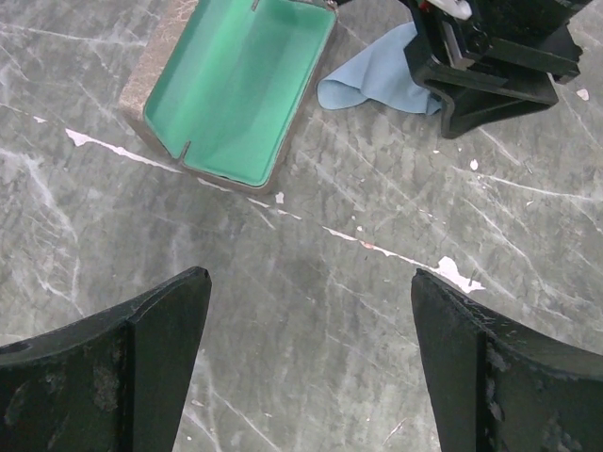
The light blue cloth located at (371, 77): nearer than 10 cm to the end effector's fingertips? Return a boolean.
False
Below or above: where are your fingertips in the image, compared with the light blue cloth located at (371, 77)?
Below
